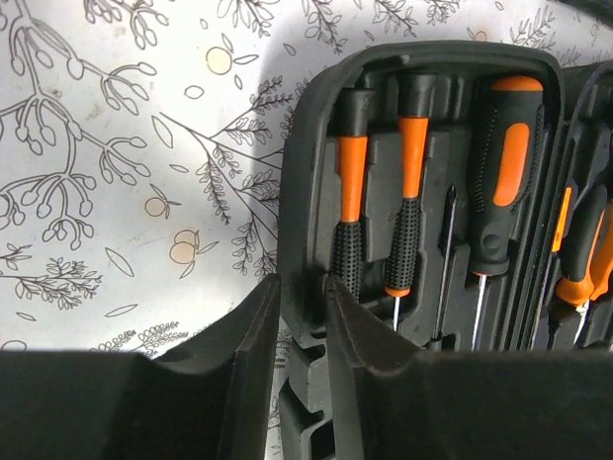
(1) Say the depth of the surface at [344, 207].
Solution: Approximately 14.4 cm.
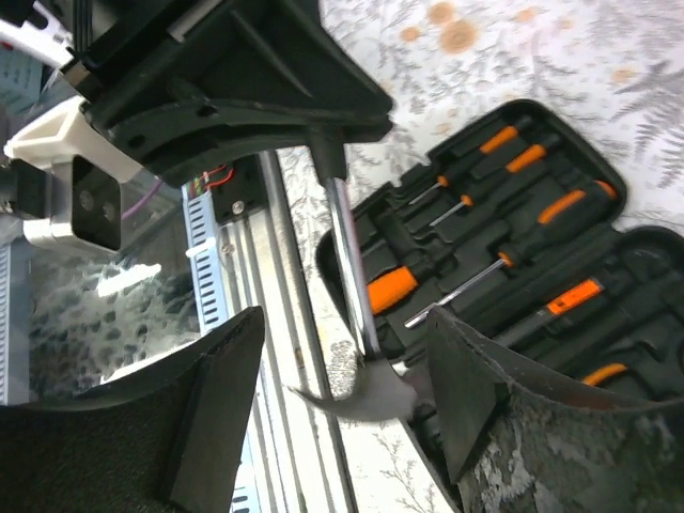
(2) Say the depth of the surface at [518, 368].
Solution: Approximately 8.6 cm.
